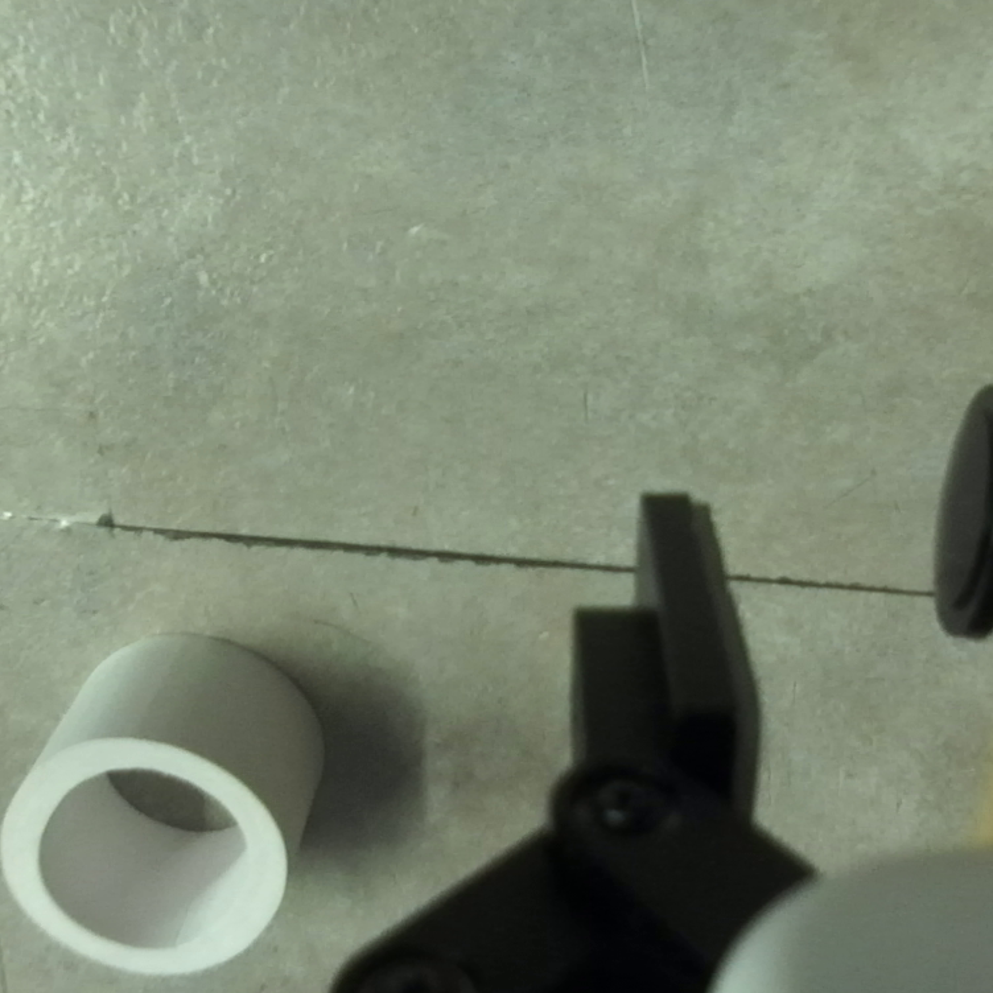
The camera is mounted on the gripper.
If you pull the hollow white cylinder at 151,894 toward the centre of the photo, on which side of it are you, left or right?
right
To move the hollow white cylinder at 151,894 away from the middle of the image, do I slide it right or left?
left
